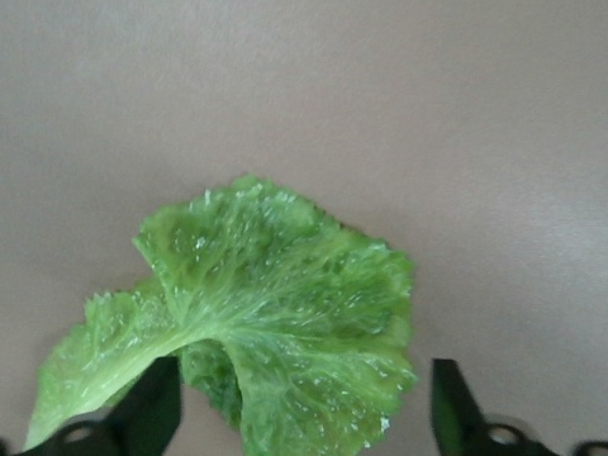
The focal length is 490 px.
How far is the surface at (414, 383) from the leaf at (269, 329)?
about 7.5 centimeters
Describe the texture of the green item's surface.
Wrinkled and veined, with shiny spots
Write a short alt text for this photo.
A green lettuce-like leaf lies on a plain surface near two black gripper fingers.
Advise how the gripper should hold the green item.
Gently, to avoid crushing it
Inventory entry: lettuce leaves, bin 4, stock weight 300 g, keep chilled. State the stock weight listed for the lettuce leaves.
300 g
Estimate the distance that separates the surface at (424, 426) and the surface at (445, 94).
about 15.2 centimeters
